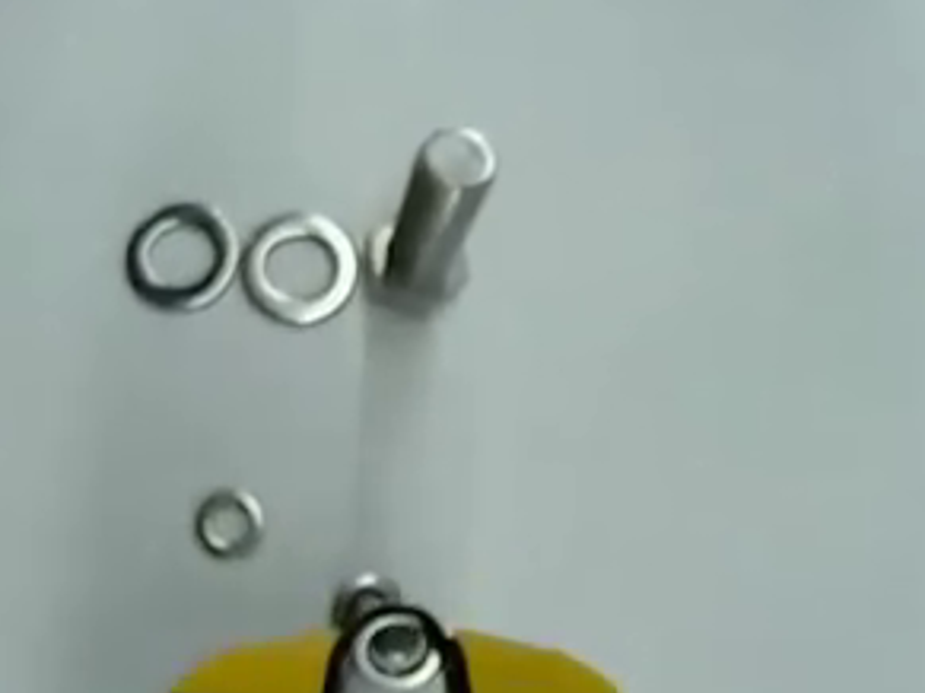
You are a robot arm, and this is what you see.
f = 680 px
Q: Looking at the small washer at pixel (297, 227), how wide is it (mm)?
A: 35 millimetres
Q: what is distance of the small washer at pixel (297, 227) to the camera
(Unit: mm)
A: 208 millimetres
